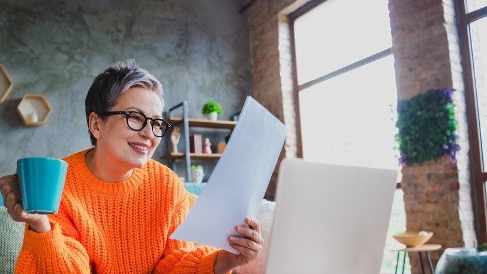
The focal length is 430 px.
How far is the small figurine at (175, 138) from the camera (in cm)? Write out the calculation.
Opposite edges: (176, 126), (172, 153)
Physical size ≈ 30.9 cm
Apparent size = √((176 − 172)² + (153 − 126)²) = 27 px
Distance = focal length × physical size ÷ apparent size = 430 × 30.9 ÷ 27 = 492.1 cm
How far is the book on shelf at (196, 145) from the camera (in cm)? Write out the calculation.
Opposite edges: (195, 133), (196, 154)
Physical size ≈ 23.5 cm
Apparent size = √((196 − 195)² + (154 − 133)²) = 21 px
Distance = focal length × physical size ÷ apparent size = 430 × 23.5 ÷ 21 = 481.2 cm
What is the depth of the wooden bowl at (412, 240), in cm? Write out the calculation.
Opposite edges: (392, 236), (433, 234)
Physical size ≈ 30.5 cm
Apparent size = √((433 − 392)² + (236 − 234)²) = 41 px
Distance = focal length × physical size ÷ apparent size = 430 × 30.5 ÷ 41 = 319.9 cm
